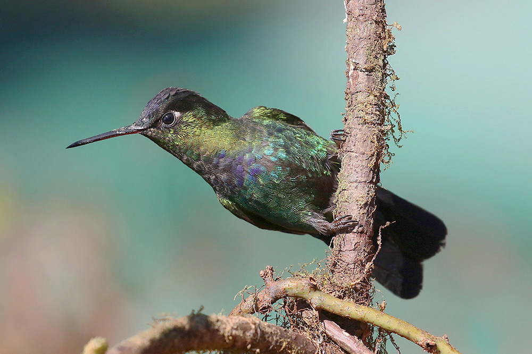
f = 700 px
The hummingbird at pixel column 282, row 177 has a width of 3.0 cm.
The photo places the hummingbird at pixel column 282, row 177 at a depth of 19.0 cm.
